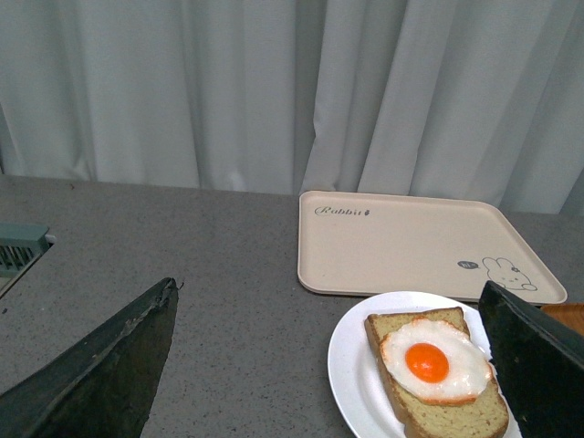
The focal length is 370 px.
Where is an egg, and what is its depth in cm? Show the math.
Position in the image: (433, 364)
Endpoints: (401, 327), (474, 399)
Apparent size = sqrt((474 - 401)^2 + (399 - 327)^2) = 103 px
True size ≈ 9.4 cm
Depth = focal length * true size / apparent size = 370 * 9.4 / 103 = 33.8 cm
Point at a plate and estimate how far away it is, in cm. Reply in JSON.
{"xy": [351, 366], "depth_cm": 37.3}
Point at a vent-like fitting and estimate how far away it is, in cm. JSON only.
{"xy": [18, 249], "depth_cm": 53.3}
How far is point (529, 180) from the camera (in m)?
0.690
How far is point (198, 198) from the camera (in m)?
0.678
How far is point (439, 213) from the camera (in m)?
0.686
